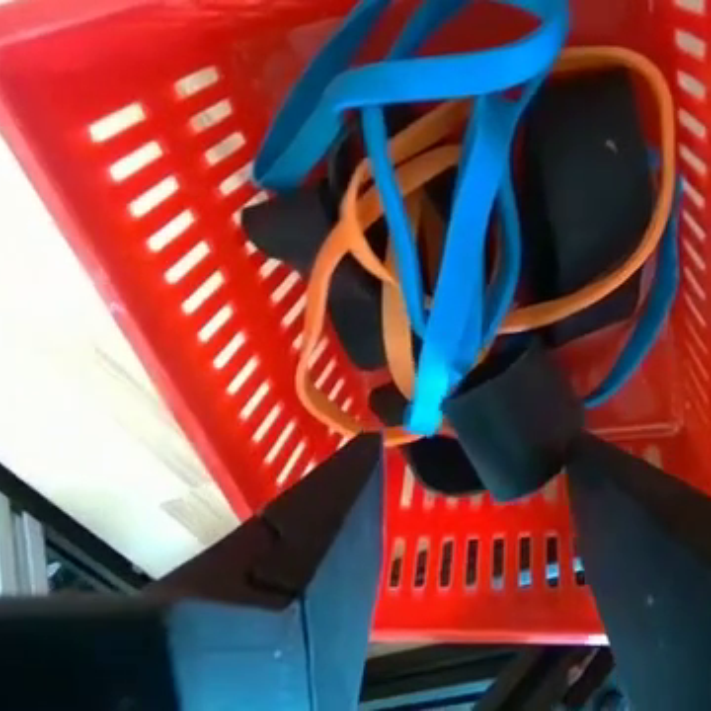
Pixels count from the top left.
In end-effector coordinates, the vertical delta from the gripper's pointing axis to the red basket at (172, 297) is 0.9 in up.
Relative to the end effector, the red basket at (172, 297) falls on the left.
The approach depth from the fingertips to the red basket at (172, 297) is about 0.9 in.
